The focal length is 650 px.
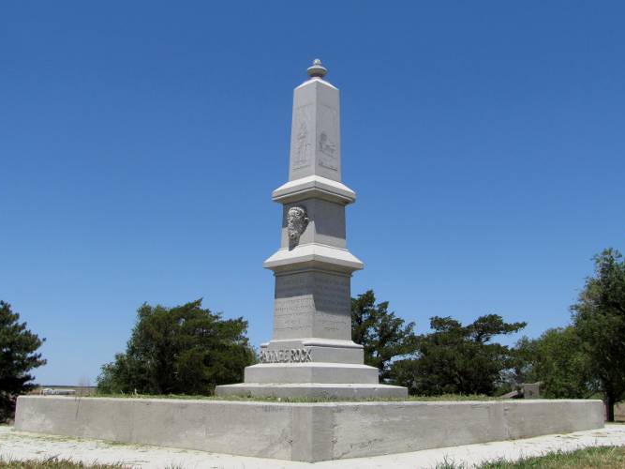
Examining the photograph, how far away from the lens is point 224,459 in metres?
9.33

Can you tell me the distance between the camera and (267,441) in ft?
31.1

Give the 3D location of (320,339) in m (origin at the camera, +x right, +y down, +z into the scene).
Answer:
(0.19, 2.30, 14.22)

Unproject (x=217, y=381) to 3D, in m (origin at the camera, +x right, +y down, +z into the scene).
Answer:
(-5.51, 8.55, 37.78)

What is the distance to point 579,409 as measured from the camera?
48.9ft

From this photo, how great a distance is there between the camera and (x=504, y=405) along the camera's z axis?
1248cm

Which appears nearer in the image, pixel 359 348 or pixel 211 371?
pixel 359 348

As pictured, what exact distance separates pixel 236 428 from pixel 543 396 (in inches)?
1523

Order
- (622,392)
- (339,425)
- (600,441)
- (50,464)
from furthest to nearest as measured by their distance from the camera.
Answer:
(622,392) → (600,441) → (339,425) → (50,464)

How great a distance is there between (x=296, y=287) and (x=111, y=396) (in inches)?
184

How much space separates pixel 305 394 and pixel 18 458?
512 centimetres

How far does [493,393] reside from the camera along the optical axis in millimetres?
40239

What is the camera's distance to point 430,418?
1084 cm

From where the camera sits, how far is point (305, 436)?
898cm

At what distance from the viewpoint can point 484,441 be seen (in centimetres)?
1176

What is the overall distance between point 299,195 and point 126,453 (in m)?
7.40

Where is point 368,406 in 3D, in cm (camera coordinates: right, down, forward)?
(85, 261, 980)

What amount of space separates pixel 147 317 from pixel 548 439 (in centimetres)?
3328

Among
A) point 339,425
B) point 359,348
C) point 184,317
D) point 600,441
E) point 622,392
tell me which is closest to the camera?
point 339,425

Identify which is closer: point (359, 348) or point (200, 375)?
point (359, 348)

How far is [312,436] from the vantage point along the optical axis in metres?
8.91

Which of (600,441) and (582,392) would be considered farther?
(582,392)

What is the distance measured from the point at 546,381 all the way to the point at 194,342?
28.8 m
